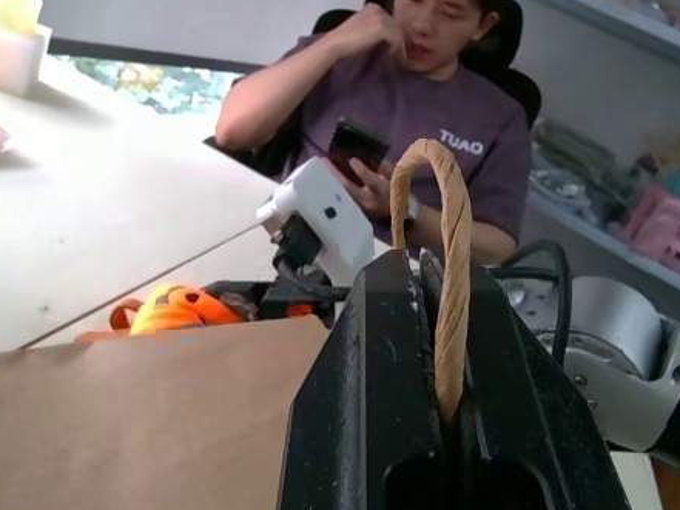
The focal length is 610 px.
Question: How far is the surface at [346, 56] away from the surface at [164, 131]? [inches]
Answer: 16 inches

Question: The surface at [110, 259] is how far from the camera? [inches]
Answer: 17 inches

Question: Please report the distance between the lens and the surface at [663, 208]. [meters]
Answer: 1.37 meters

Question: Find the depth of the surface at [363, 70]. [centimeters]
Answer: 102 centimeters

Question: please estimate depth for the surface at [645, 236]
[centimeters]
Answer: 140 centimeters

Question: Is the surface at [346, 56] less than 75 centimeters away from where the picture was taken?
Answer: No

